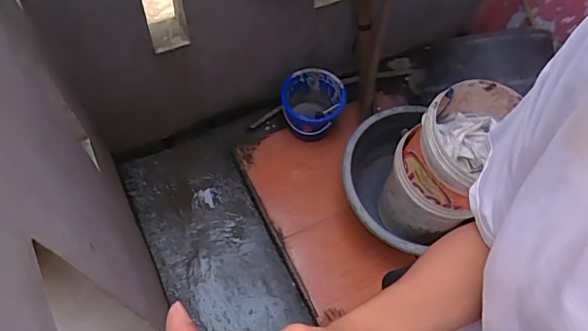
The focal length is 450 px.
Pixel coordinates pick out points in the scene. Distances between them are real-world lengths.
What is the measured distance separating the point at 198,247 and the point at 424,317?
51.01 inches

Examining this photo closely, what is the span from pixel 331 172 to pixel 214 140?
1.591ft

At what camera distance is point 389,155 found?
1.683 m

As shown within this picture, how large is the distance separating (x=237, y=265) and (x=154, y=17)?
139.6 centimetres

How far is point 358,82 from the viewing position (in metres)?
1.922

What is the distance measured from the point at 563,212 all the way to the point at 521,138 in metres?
0.086

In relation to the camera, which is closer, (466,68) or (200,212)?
(466,68)

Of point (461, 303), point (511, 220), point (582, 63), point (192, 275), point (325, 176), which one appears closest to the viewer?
point (582, 63)

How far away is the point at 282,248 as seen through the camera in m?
1.603

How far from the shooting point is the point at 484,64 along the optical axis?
4.860 ft

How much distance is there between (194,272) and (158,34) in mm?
779

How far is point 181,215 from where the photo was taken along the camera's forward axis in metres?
1.669

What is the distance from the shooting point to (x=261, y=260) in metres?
1.578

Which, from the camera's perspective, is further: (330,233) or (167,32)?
(330,233)

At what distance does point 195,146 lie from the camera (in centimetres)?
179.4

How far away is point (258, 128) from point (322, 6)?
0.588 metres

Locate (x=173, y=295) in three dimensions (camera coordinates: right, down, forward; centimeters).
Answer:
(-39.7, 42.9, 151.1)

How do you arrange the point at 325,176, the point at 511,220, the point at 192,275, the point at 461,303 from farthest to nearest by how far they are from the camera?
the point at 325,176
the point at 192,275
the point at 461,303
the point at 511,220

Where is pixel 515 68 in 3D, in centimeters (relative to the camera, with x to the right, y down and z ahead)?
(74.2, -32.6, 149.2)

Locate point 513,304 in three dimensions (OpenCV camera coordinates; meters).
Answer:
(0.160, 0.101, 0.324)

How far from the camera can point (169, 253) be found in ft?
5.155

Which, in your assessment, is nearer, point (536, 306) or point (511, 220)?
point (536, 306)

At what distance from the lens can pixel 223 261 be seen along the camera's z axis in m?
1.568
